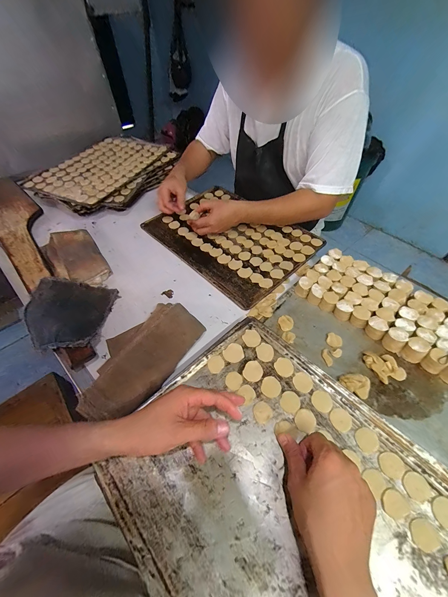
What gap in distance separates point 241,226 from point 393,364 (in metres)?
0.508

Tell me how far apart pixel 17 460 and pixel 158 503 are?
0.177 meters

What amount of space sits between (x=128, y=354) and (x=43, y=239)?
19.44 inches

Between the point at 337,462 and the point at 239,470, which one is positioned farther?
the point at 239,470

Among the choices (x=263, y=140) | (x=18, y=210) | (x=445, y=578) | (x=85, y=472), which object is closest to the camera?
(x=445, y=578)

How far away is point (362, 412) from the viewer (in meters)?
0.368

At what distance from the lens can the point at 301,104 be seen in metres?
0.606

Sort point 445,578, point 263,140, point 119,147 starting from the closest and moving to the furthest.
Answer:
point 445,578, point 263,140, point 119,147

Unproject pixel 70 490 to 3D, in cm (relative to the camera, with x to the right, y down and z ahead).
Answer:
(-28.4, 35.7, 44.3)

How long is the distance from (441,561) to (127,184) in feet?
3.352

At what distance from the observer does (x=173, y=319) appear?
0.483 meters

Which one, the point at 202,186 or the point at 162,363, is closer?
the point at 162,363

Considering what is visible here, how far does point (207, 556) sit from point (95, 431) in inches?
7.65

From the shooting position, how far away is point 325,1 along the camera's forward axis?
0.487 m

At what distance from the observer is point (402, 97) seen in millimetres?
1572

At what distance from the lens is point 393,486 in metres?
0.314

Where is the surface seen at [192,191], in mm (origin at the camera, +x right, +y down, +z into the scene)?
(-112, -382, 851)

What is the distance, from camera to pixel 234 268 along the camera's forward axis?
0.620 m

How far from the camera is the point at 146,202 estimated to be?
80.1 centimetres

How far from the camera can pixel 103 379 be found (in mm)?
412

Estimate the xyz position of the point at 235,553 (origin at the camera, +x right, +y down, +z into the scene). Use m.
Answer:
(0.013, 0.298, 0.278)

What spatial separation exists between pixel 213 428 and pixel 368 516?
0.607 feet

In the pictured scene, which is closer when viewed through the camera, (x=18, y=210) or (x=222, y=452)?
(x=222, y=452)
